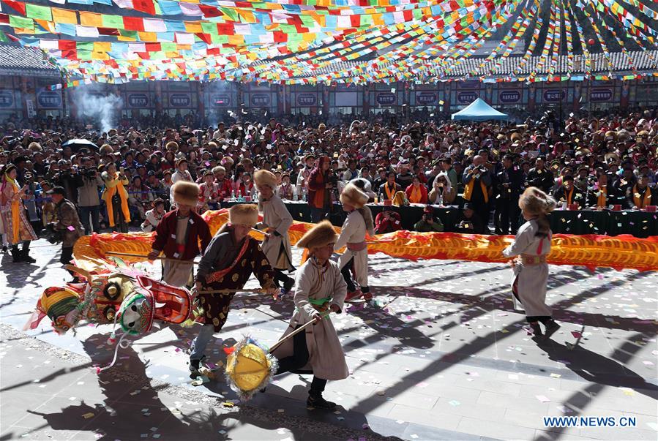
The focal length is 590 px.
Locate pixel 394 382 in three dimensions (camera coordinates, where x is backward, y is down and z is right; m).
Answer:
(-5.27, 1.45, 0.58)

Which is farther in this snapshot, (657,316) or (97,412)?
(657,316)

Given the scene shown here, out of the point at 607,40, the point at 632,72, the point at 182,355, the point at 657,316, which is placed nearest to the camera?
the point at 182,355

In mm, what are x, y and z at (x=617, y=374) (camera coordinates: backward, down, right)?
(-5457, 1419, 2663)

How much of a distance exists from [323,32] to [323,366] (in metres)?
8.80

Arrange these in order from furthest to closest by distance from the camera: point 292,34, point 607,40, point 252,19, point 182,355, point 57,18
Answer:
point 607,40 → point 292,34 → point 252,19 → point 57,18 → point 182,355

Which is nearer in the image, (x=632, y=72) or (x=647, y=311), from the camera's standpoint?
(x=647, y=311)

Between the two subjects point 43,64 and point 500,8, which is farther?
point 43,64

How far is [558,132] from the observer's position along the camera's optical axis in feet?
75.9

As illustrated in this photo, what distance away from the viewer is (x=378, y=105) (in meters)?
41.3

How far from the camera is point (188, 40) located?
11469mm

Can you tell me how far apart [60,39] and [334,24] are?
5.16 m

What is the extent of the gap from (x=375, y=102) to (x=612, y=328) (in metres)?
35.9

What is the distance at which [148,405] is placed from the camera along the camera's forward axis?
4859 mm

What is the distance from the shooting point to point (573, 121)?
1011 inches

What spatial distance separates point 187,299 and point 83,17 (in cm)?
562

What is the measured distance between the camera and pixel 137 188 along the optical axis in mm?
13578

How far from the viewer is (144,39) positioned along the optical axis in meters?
11.2

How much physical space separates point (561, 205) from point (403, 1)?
5010 mm

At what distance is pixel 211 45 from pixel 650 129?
17.4 metres

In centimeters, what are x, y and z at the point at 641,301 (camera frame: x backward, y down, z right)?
(-771, 106, 408)

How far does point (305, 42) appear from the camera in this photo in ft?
49.1

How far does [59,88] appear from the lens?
34.6m
